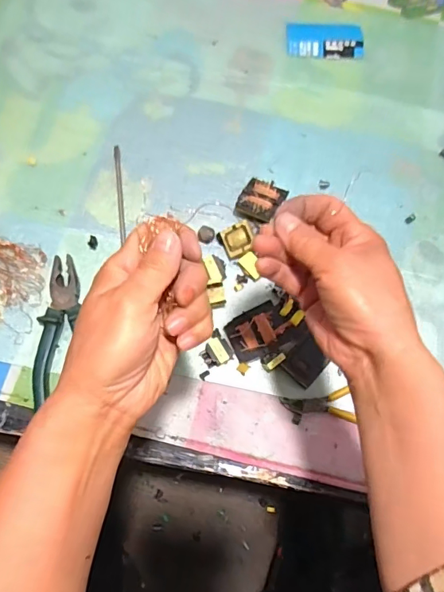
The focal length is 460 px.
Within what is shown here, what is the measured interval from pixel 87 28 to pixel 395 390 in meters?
0.64

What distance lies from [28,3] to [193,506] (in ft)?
2.57

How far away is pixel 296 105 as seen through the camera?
61.4cm

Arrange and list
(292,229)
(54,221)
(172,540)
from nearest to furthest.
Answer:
1. (292,229)
2. (54,221)
3. (172,540)

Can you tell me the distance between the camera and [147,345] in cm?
25.8

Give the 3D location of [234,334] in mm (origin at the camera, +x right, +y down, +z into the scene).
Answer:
(14, 42, 502)

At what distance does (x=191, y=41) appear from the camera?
641mm

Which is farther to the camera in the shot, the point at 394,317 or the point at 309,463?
the point at 309,463

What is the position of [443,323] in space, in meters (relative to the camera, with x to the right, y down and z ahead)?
(0.248, 0.031, 0.512)

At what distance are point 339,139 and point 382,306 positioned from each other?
39.7cm

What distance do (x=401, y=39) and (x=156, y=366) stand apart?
619 mm

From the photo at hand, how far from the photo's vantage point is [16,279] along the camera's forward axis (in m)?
0.51

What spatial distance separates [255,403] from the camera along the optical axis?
0.49 m

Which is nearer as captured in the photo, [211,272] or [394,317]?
[394,317]

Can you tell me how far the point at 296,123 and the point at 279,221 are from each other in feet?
1.14

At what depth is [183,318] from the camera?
28.5 cm

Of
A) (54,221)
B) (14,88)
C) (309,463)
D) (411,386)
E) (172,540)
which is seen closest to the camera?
(411,386)

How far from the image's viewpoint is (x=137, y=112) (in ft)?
1.97

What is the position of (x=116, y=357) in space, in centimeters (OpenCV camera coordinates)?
(-5.8, 3.4, 24.9)

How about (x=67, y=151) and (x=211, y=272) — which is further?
(x=67, y=151)

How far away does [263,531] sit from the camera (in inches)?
27.68

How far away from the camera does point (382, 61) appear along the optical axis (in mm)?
637

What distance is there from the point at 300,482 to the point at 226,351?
0.16m
